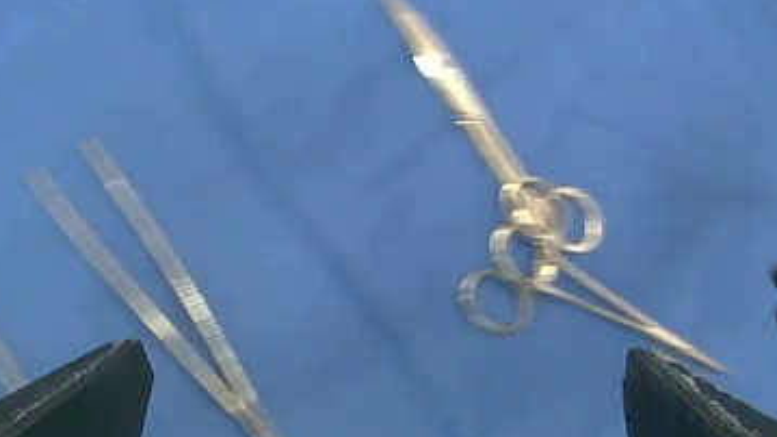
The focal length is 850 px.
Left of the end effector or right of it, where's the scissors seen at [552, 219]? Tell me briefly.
Right, judging by the image.
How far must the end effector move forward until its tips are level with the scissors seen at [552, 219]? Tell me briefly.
Roughly 15.2 centimeters.
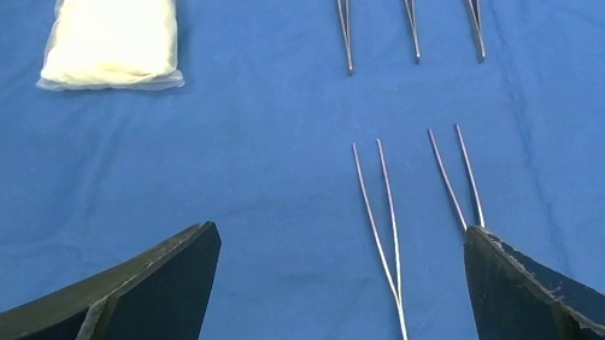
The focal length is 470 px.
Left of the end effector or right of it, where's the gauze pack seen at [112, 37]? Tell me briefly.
Left, judging by the image.
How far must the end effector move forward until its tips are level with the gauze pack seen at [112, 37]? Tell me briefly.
Roughly 18.2 centimeters.
